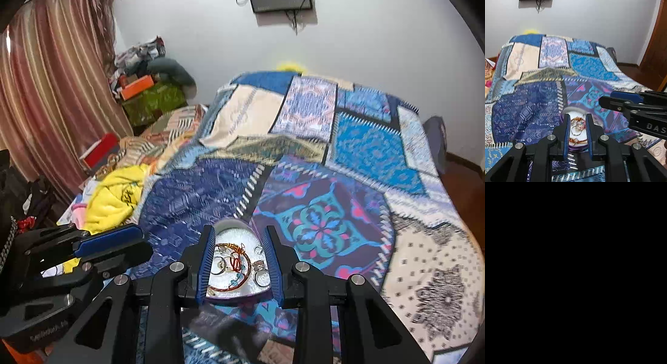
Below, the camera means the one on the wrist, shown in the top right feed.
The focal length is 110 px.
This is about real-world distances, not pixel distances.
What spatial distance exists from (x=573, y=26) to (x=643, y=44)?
1525 millimetres

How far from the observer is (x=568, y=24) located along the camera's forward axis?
1.224 metres

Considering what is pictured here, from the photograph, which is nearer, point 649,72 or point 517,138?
point 517,138

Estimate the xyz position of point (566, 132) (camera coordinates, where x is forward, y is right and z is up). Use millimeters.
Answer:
(88, -8, -36)

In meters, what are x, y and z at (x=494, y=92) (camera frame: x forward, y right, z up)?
(0.280, -0.270, -0.005)

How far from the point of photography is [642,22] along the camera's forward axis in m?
1.386

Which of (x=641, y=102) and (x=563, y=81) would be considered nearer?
(x=641, y=102)

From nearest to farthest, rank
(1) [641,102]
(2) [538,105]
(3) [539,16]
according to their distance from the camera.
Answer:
(1) [641,102] < (2) [538,105] < (3) [539,16]

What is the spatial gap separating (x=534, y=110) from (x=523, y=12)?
133.2 centimetres

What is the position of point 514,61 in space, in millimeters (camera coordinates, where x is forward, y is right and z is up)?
(458, -310, 144)

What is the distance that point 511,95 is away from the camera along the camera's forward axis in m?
0.258

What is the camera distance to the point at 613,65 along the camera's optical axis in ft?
2.298

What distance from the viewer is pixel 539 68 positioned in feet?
1.661

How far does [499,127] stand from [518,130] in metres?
0.059

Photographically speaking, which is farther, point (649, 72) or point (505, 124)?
point (649, 72)

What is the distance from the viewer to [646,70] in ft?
5.976

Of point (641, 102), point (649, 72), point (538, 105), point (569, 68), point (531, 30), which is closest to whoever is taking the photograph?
point (641, 102)

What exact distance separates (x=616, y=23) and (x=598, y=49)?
1053mm

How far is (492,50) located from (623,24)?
2.044m

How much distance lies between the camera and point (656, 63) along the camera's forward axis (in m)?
1.531

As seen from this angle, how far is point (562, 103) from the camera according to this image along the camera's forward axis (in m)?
0.282

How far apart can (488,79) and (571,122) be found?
51.4 centimetres

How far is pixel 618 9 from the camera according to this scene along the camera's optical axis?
117.0 centimetres
